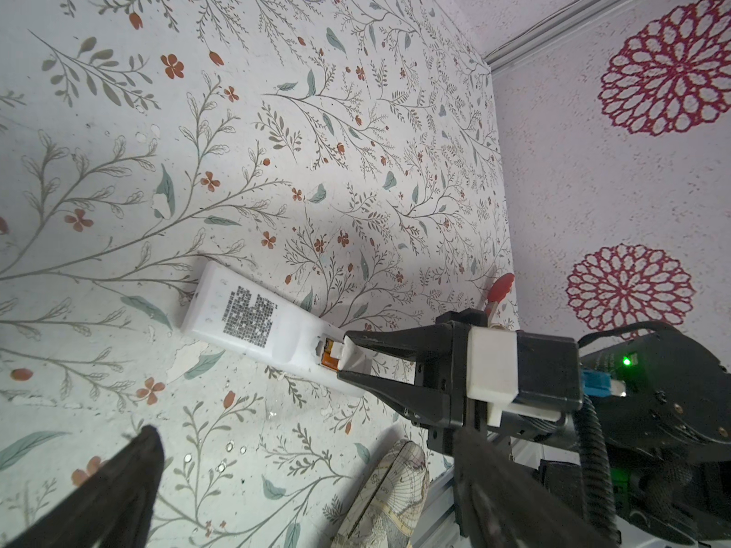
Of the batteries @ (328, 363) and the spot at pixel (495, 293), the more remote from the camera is the spot at pixel (495, 293).
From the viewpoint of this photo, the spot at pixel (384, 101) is 0.411 m away.
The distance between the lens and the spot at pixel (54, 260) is 0.139 m.
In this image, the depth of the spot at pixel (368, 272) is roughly 0.348 m.
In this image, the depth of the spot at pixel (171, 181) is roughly 0.191 m.
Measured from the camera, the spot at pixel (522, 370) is 0.174 m away.
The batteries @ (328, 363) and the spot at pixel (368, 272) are 0.119 m apart.
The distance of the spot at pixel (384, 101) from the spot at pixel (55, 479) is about 0.455 m.
